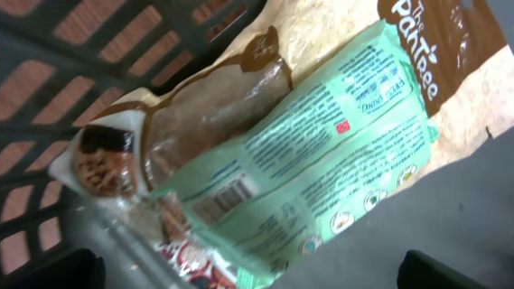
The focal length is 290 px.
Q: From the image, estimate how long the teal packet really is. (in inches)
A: Around 4.6 inches
